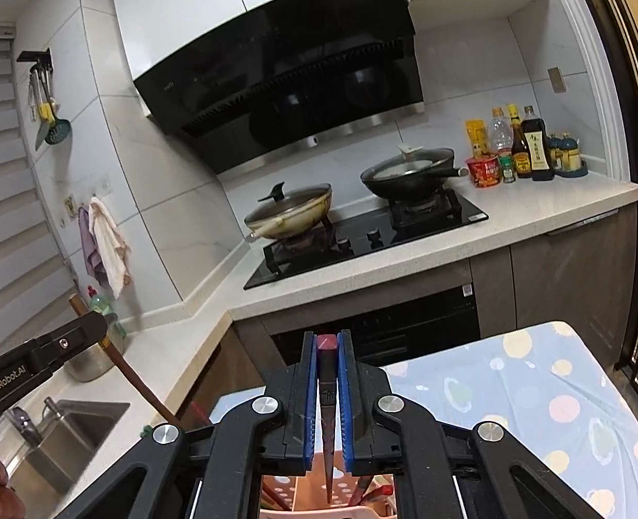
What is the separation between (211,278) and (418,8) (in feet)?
3.77

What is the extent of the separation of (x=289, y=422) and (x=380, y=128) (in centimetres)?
127.5

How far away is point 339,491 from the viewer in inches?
11.10

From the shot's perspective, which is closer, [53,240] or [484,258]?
[484,258]

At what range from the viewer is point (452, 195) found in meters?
0.91

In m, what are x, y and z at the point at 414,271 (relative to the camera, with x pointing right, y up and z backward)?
(0.235, -0.031, -0.773)

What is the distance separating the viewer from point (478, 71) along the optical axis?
1.04m

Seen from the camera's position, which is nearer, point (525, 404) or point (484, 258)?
point (525, 404)

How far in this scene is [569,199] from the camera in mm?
698

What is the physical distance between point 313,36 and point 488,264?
0.81 metres

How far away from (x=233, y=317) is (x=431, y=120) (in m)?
1.03

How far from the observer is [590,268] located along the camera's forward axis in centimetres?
70.2

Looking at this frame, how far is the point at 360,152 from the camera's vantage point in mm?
1238

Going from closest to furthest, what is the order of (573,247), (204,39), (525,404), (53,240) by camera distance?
(525,404)
(573,247)
(204,39)
(53,240)

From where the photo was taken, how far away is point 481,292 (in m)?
0.78

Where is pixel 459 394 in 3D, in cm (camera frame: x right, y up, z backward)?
(20.7, -20.0, -41.4)

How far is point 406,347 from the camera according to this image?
2.886 ft

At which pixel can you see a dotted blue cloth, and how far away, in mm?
(549,396), 329 mm
